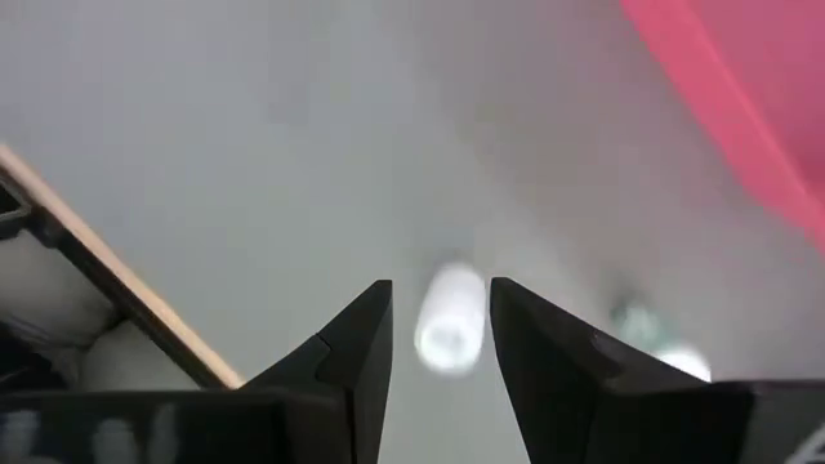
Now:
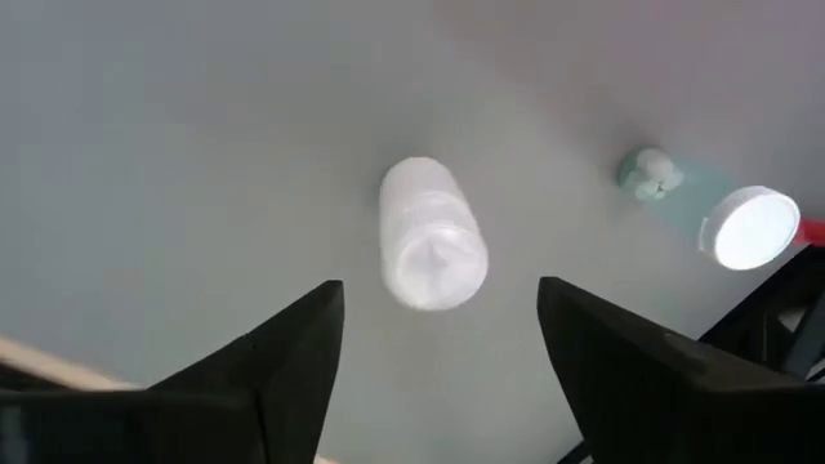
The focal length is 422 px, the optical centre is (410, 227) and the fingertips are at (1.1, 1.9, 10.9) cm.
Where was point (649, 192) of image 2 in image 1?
[631, 334]
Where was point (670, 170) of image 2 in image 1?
[648, 321]
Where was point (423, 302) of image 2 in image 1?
[443, 366]
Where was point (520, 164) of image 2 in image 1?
[536, 286]
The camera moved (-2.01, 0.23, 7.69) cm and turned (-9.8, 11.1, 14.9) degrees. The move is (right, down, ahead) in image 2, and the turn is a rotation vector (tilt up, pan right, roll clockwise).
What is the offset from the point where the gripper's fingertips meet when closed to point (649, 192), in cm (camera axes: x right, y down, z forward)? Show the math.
Same point in image 1: (631, 334)
Lens distortion: small
Without the rotation = (631, 334) rotated by (9.8, -11.1, -14.9) degrees = (542, 211)
Disparity in x = 542 - 649 = -107 px
Pixels from centre = 542 - 410 = 132 px
Depth = (focal length * move right - pixels from centre * move ahead) / disparity = (422 * (-2.01) - 132 * 7.69) / (-107) = (-848.22 - 1015.08) / (-107) = -1863.3 / (-107) = 17.4 cm
Right of the camera = (x - centre x) * depth / focal length = (649 - 410) * 17.4 / 422 = 9.9 cm
Down from the camera = (y - centre y) * depth / focal length = (192 - 227) * 17.4 / 422 = -1.4 cm
From the fingertips = (right, down, depth) - fingertips = (9.9, -1.4, 17.4) - (1.1, 1.9, 10.9) = (8.8, -3.3, 6.5) cm
Between the fingers? no
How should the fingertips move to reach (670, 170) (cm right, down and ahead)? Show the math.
Same point in image 1: (648, 321)
Lens distortion: small
Without the rotation = (648, 321) rotated by (9.8, -11.1, -14.9) degrees = (554, 195)
Disparity in x = 554 - 670 = -116 px
Pixels from centre = 554 - 410 = 144 px
Depth = (focal length * move right - pixels from centre * move ahead) / disparity = (422 * (-2.01) - 144 * 7.69) / (-116) = (-848.22 - 1107.36) / (-116) = -1955.58 / (-116) = 16.9 cm
Right of the camera ~ 10.6 cm
Down from the camera ~ -2.3 cm
From the fingertips = (right, down, depth) - fingertips = (10.6, -2.3, 16.9) - (1.1, 1.9, 10.9) = (9.5, -4.2, 6.0) cm
Between the fingers? no
